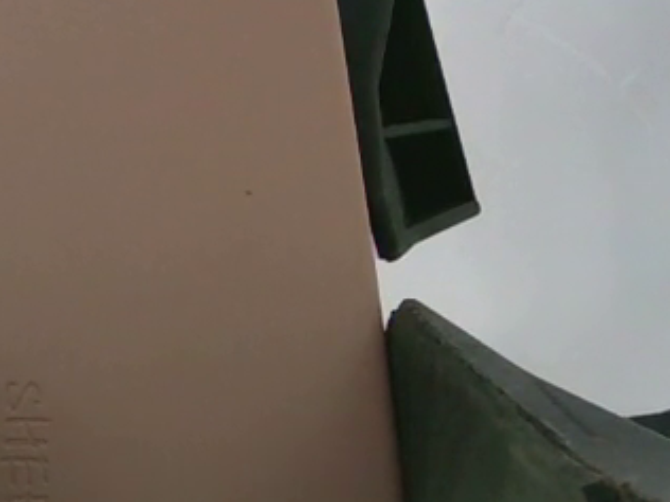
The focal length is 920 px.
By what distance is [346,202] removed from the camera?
141 millimetres

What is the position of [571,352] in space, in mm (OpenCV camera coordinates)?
(184, 80, 783)

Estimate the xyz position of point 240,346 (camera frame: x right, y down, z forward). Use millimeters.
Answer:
(-14, 14, 131)

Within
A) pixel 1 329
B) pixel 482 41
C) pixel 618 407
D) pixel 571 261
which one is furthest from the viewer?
pixel 618 407

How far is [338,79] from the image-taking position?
0.14 meters

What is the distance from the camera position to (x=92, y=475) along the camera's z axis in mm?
126

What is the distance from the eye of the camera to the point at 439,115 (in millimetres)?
239

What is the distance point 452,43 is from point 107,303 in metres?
0.57

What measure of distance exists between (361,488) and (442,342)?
0.03 metres

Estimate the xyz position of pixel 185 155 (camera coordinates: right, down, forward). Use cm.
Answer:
(-2.3, -1.4, 13.7)

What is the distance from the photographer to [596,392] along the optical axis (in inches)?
31.49

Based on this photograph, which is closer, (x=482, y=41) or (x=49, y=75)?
(x=49, y=75)

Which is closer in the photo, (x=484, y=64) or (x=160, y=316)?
(x=160, y=316)

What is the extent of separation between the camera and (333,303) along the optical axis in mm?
137

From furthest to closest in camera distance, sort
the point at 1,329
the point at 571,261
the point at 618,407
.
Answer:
the point at 618,407 → the point at 571,261 → the point at 1,329

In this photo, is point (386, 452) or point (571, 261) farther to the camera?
point (571, 261)

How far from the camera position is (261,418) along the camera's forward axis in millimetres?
131

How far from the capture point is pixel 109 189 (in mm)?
132

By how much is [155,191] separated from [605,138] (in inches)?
23.39

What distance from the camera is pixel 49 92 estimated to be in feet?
0.43

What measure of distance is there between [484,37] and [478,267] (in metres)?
0.19

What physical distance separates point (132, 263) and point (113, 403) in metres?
0.02
